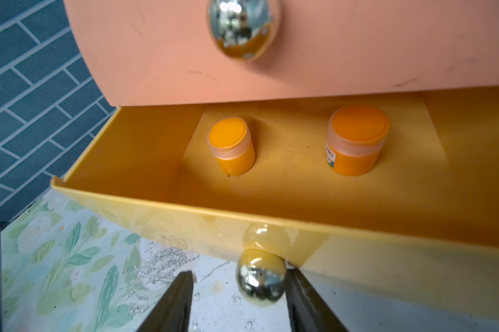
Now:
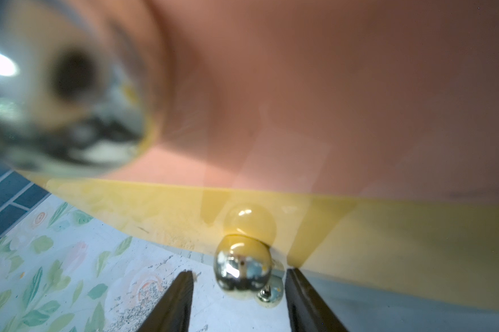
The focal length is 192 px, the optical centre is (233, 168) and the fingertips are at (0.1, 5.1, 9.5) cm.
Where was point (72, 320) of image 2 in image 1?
[112, 260]
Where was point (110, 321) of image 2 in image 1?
[145, 259]
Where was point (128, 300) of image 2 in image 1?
[160, 244]
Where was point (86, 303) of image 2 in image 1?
[123, 247]
